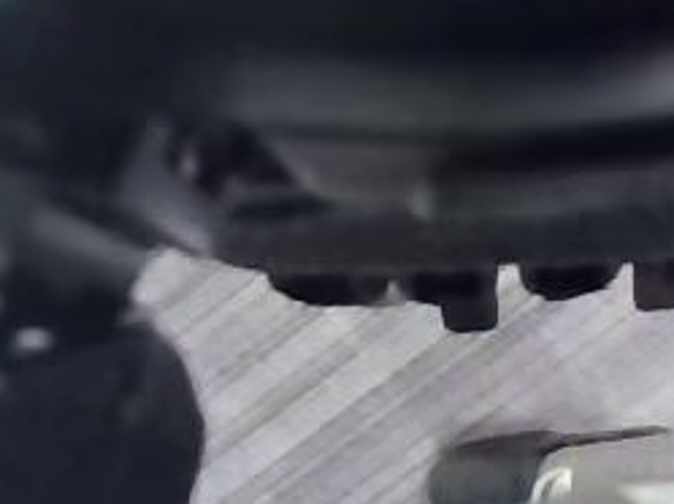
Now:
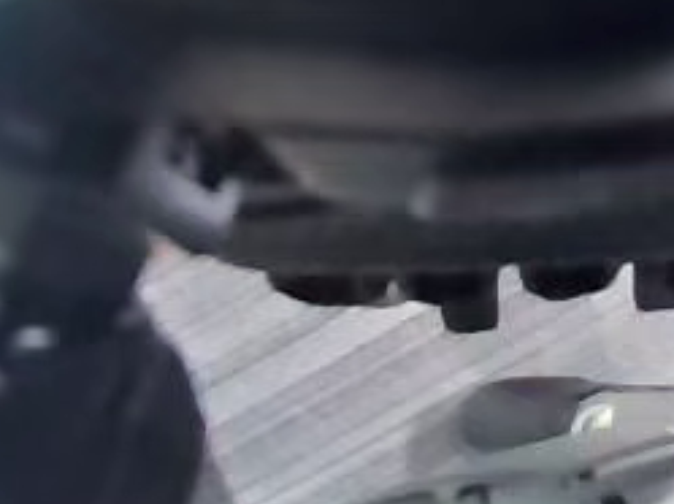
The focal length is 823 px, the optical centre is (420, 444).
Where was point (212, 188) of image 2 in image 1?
on the gripper
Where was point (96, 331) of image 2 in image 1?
on the gripper
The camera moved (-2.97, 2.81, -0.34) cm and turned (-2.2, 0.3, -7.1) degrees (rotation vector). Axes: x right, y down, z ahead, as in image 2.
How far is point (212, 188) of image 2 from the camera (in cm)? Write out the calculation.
In image 1: it moves with the camera, so can't triangulate
Estimated depth ≈ 6.1 cm
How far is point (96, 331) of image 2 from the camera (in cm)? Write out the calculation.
In image 1: it moves with the camera, so can't triangulate
Estimated depth ≈ 6.3 cm
